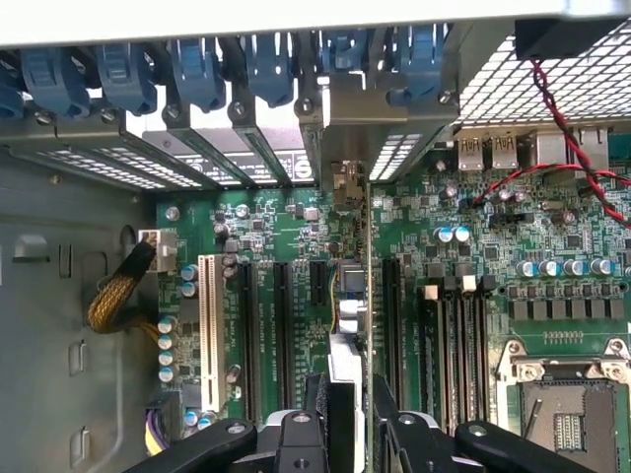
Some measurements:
Give the depth of the spot at (216, 457) relative to the camera. (in cm) ~9.1 cm
For this image, determine the depth of the spot at (147, 239). (in cm) ~20.6 cm
How far is the spot at (19, 348) from me, looking through this camera, in cm? ~13.8 cm
Between the spot at (341, 421) and the spot at (397, 166), which is at greater depth? the spot at (397, 166)
Would you say the spot at (23, 45) lies more than 3.1 cm from where the camera is? yep
